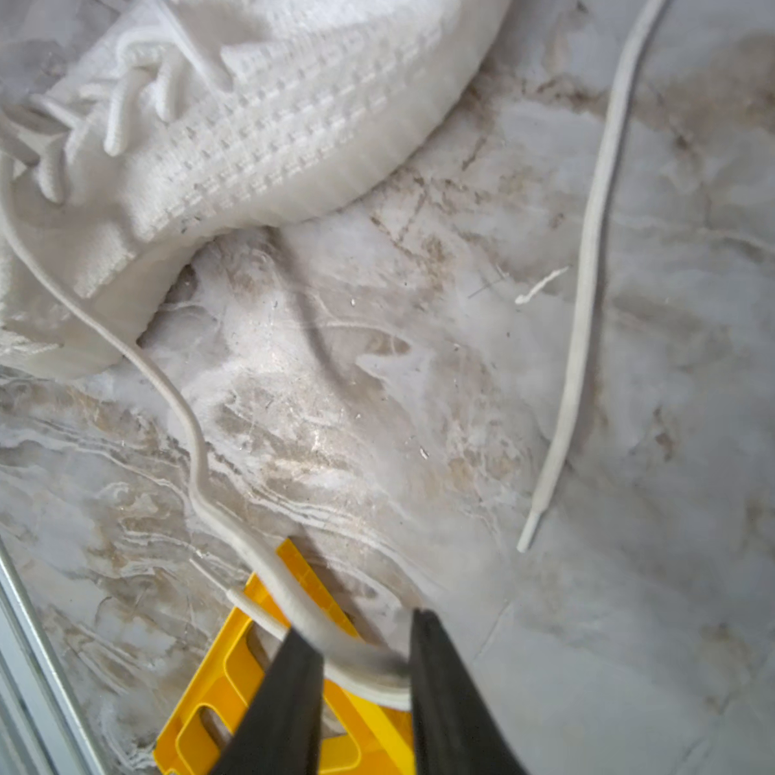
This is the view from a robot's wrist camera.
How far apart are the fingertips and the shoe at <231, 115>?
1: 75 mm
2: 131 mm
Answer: 2
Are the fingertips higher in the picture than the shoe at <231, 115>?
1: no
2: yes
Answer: 1
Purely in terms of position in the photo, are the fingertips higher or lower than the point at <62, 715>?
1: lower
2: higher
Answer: 2
